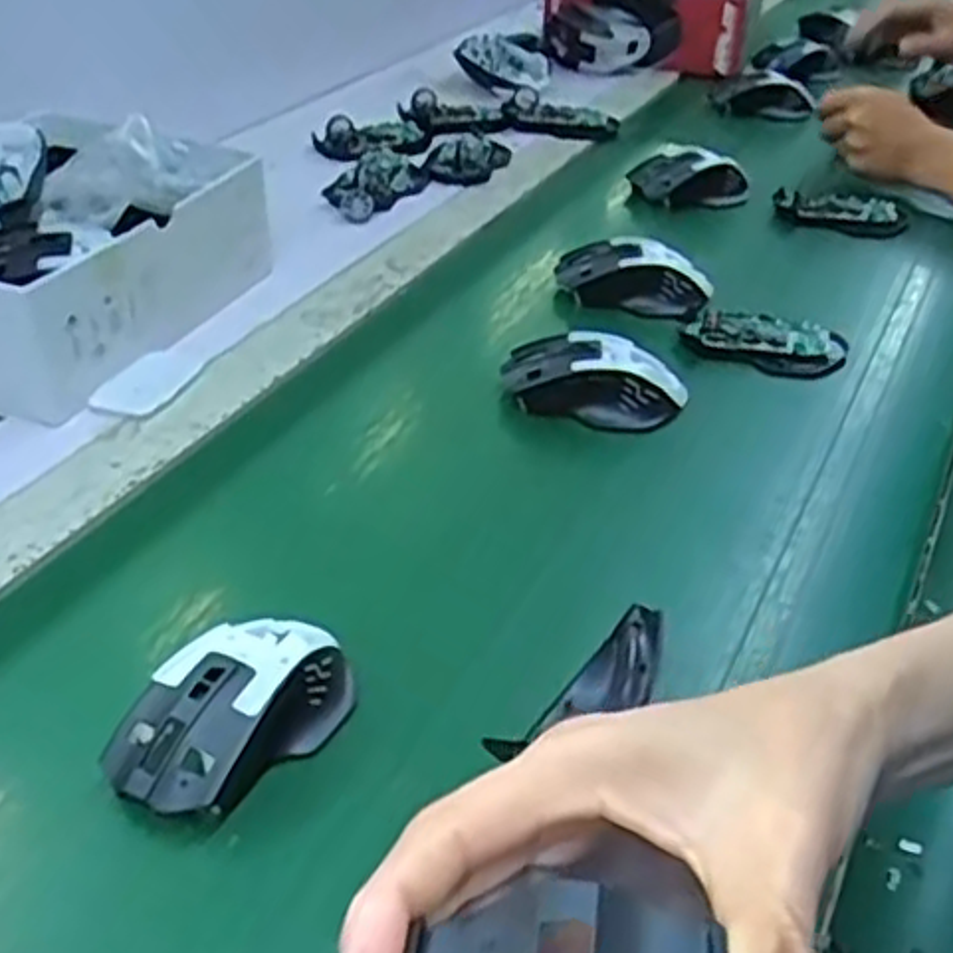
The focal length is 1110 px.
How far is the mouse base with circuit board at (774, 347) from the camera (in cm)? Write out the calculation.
Opposite edges: (681, 326), (846, 360)
Real size ≈ 11.7 cm
Apparent size = √((846 − 681)² + (360 − 326)²) = 168 px
Depth = focal length × real size ÷ apparent size = 1110 × 11.7 ÷ 168 = 77.3 cm
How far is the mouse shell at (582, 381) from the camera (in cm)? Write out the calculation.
Opposite edges: (507, 359), (688, 400)
Real size ≈ 11.7 cm
Apparent size = √((688 − 507)² + (400 − 359)²) = 186 px
Depth = focal length × real size ÷ apparent size = 1110 × 11.7 ÷ 186 = 69.8 cm
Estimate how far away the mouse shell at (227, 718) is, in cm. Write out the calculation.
Opposite edges: (114, 791), (335, 637)
Real size ≈ 11.2 cm
Apparent size = √((335 − 114)² + (791 − 637)²) = 269 px
Depth = focal length × real size ÷ apparent size = 1110 × 11.2 ÷ 269 = 46.2 cm
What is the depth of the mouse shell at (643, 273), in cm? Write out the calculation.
Opposite edges: (554, 267), (713, 294)
Real size ≈ 11.9 cm
Apparent size = √((713 − 554)² + (294 − 267)²) = 161 px
Depth = focal length × real size ÷ apparent size = 1110 × 11.9 ÷ 161 = 82.0 cm
